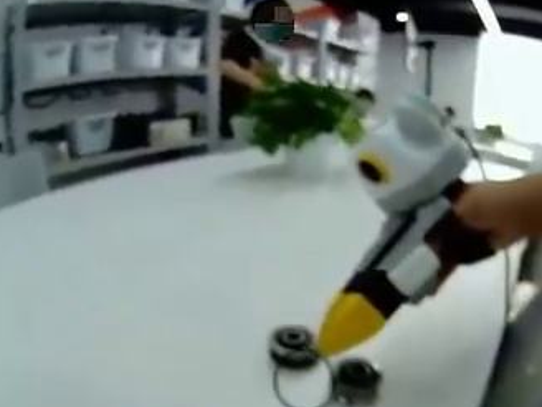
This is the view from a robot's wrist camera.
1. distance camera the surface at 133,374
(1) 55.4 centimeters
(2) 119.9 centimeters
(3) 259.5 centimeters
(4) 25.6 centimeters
(4) 25.6 centimeters
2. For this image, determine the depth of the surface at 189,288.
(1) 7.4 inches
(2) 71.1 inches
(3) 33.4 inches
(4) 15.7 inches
(4) 15.7 inches
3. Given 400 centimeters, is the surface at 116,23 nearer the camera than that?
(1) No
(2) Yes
(2) Yes
